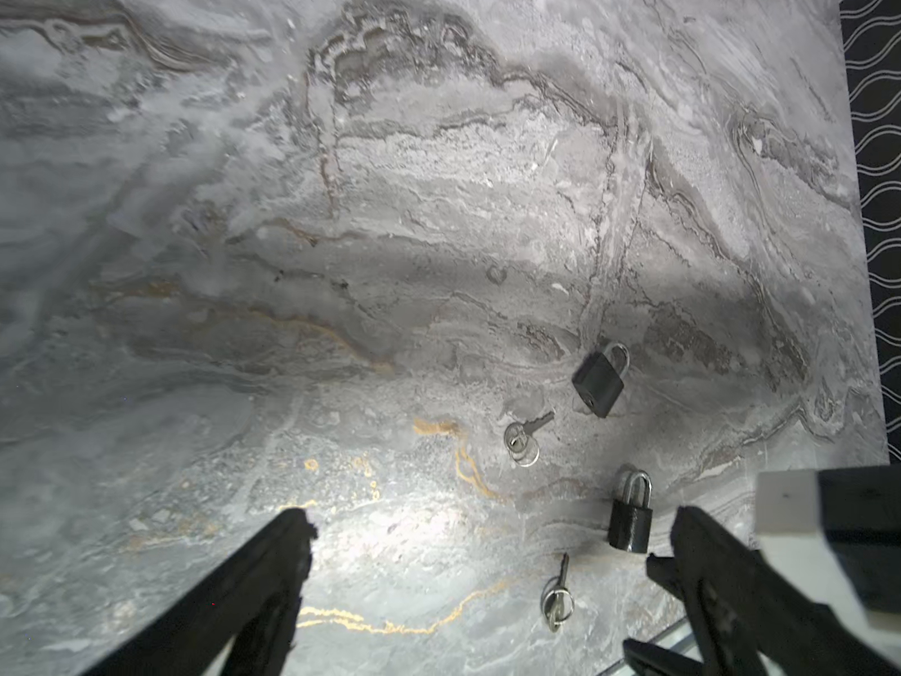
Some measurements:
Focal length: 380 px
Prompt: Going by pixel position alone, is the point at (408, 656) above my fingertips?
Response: no

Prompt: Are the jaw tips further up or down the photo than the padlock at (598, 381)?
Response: down

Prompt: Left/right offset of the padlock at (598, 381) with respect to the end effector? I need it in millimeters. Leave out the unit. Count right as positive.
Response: 73

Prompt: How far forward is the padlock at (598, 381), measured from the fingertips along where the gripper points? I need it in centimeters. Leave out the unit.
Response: 14.7

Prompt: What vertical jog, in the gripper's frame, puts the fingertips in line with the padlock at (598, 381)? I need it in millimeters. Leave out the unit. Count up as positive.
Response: -63

